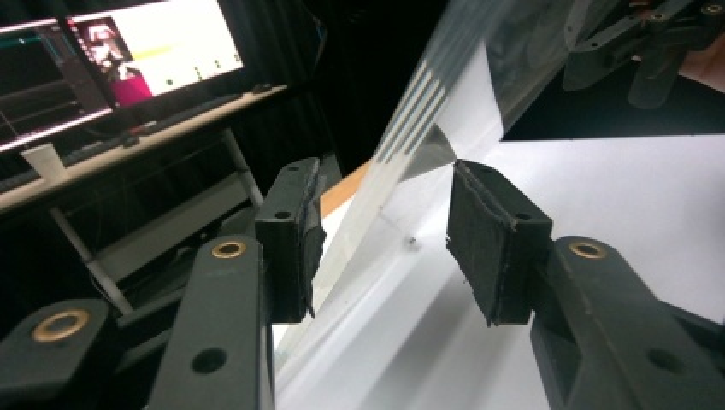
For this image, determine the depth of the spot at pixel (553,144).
around 1.7 feet

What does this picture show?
The two dark jaws of a gripper are open around a clear, bag-like piece of plastic above a white surface, with a desk and lit screens in the background.

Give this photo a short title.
Open gripper by a clear plastic sheet

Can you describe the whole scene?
A dark gripper with padded jaws is open in the foreground, with clear, shiny plastic between and beyond the jaws over a white surface. Part of another dark gripper shows at the top right. On the left, a desk holds lit screens and a pale cup, in front of a dark background.

